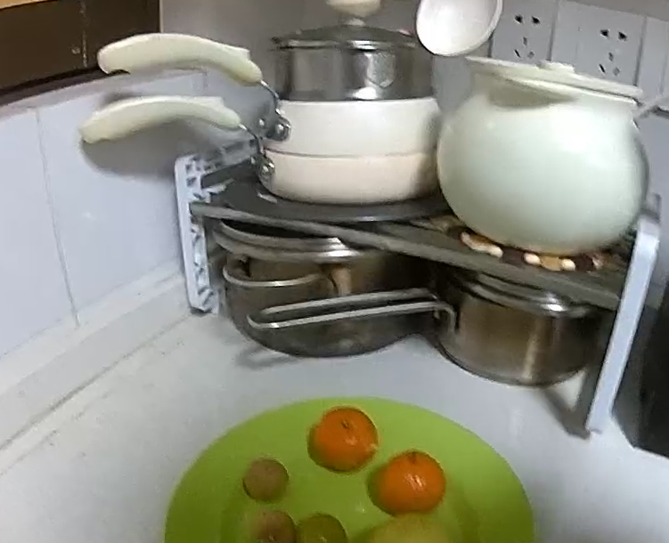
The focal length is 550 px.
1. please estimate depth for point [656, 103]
Depth: 312 millimetres.
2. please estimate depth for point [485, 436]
Depth: 380 millimetres.
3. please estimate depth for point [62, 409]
Depth: 423 millimetres.
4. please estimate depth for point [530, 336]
Depth: 413 millimetres.
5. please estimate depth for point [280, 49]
Depth: 433 millimetres.
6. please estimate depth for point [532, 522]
Depth: 278 millimetres.
